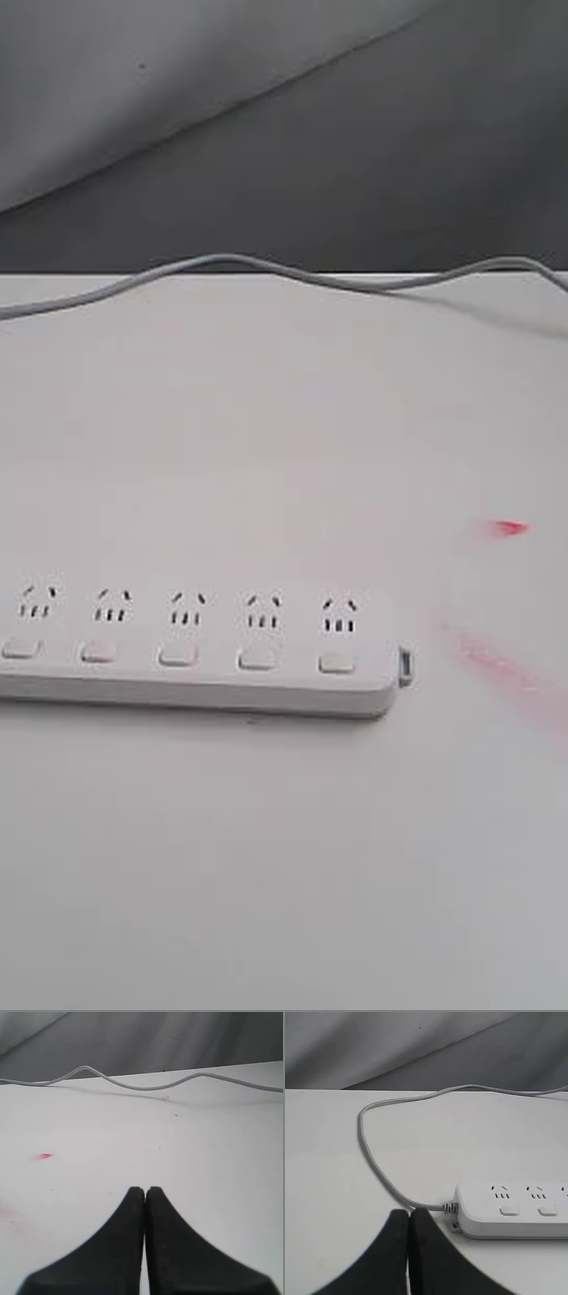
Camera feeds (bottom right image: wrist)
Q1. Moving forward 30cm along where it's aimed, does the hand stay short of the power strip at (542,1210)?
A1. no

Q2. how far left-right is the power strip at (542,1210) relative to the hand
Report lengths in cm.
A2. 13.7cm to the right

